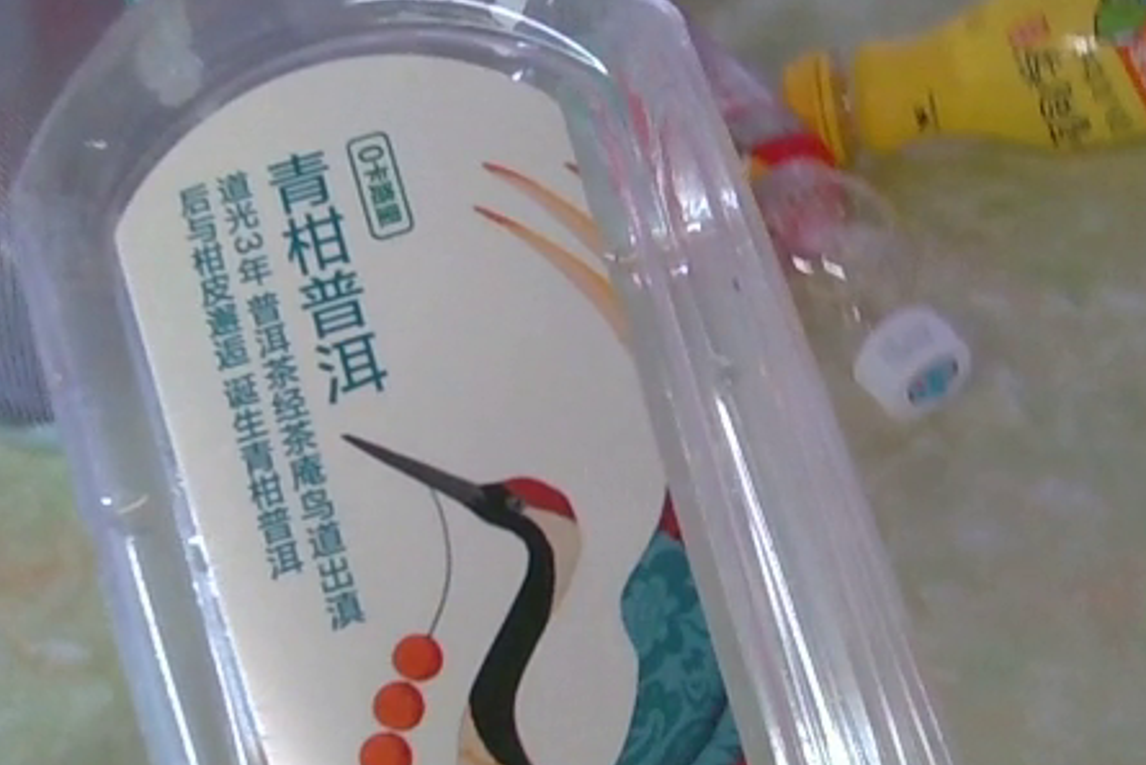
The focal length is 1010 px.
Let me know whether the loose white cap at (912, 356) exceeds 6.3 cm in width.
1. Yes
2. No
2.
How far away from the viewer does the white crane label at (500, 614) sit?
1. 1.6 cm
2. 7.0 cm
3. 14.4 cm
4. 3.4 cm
2.
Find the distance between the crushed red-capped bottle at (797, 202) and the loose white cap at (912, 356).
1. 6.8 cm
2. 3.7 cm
1.
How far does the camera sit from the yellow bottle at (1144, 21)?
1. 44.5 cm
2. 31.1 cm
2.
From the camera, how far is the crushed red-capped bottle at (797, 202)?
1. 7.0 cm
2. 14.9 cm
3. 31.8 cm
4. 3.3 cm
3.
